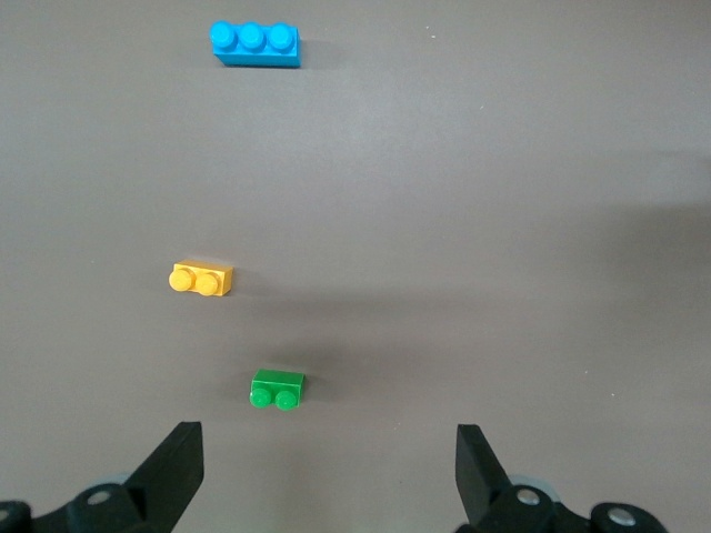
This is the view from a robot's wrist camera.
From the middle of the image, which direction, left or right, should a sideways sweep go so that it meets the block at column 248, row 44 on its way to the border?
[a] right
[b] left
[b] left
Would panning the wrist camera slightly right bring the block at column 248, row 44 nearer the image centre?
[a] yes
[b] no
[b] no
